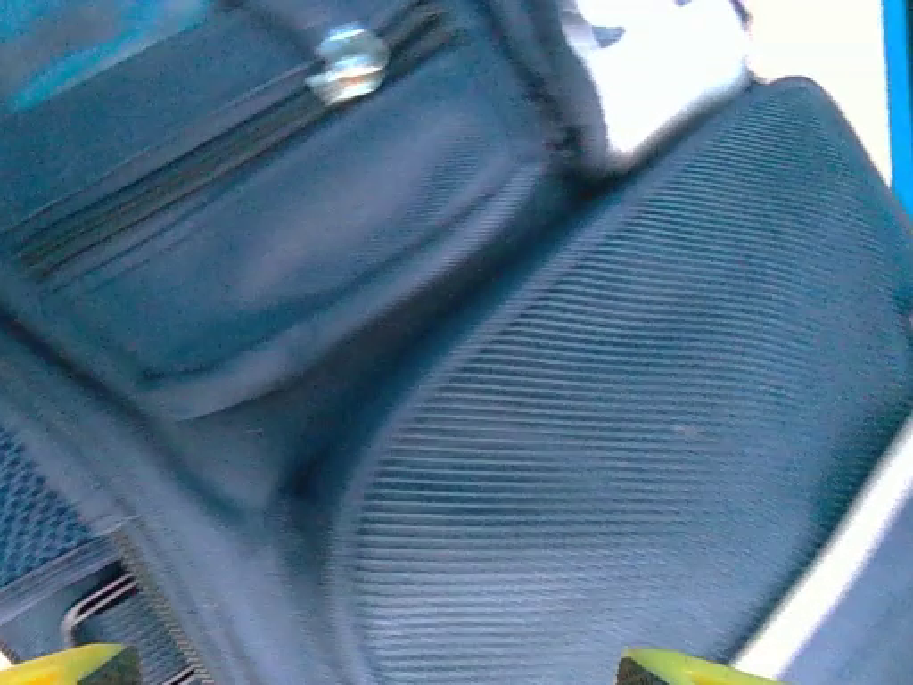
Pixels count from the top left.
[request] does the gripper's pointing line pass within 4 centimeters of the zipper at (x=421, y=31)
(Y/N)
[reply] N
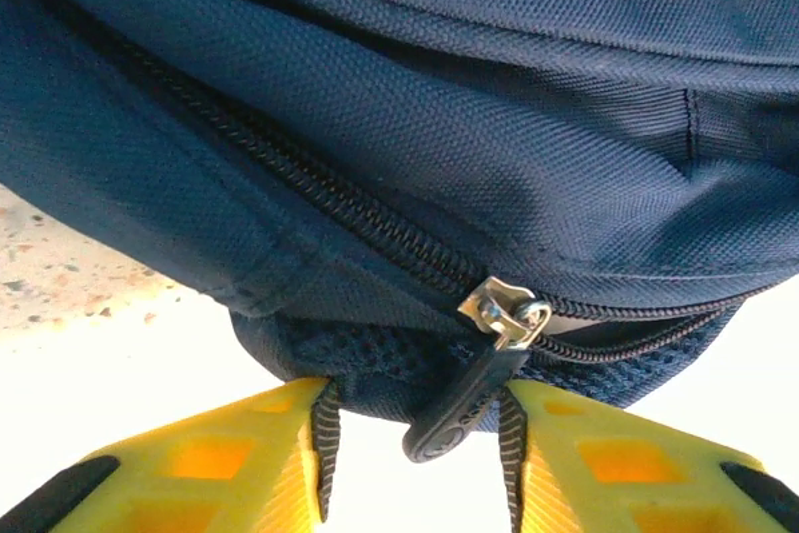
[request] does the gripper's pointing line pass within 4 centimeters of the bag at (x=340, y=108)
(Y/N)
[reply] N
